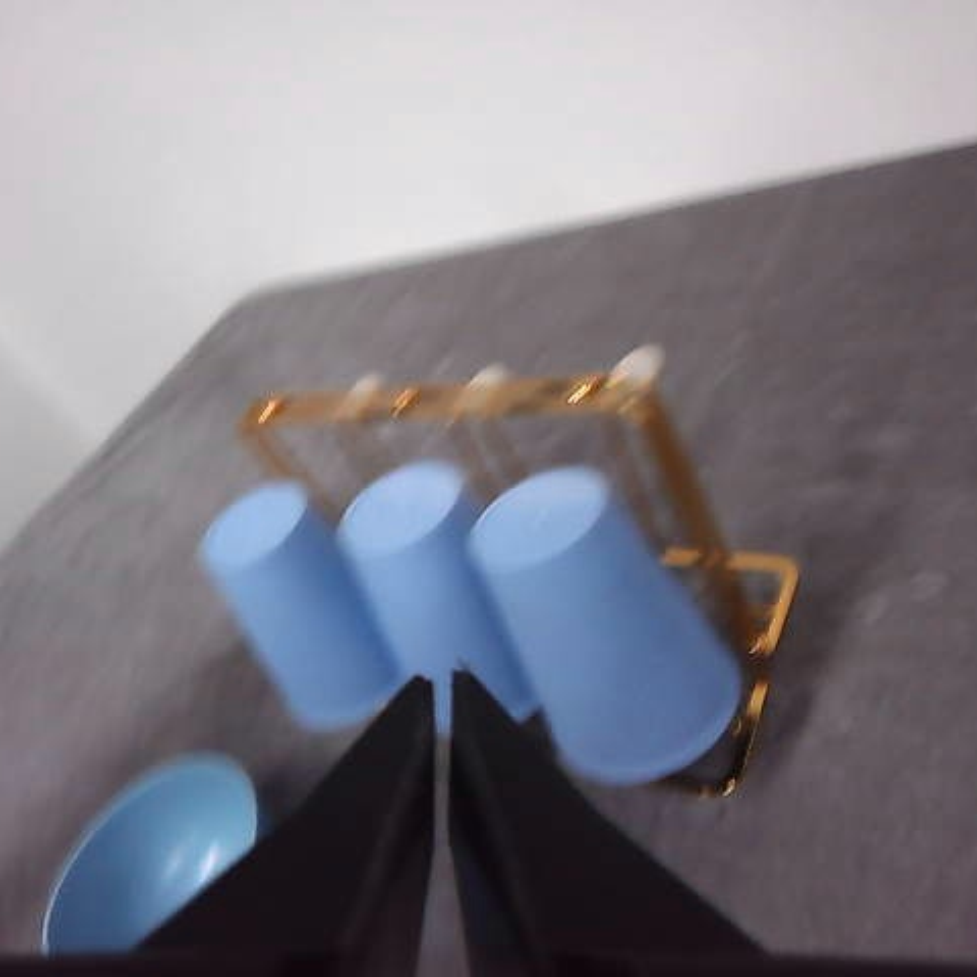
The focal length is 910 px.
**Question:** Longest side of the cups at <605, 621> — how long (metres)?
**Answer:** 0.125 m

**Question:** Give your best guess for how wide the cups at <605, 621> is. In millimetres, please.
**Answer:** 70 mm

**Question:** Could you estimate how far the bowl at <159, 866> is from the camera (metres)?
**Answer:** 0.483 m

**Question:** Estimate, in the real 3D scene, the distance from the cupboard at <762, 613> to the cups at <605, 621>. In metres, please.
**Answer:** 0.145 m

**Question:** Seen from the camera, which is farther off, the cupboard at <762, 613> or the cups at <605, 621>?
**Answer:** the cupboard

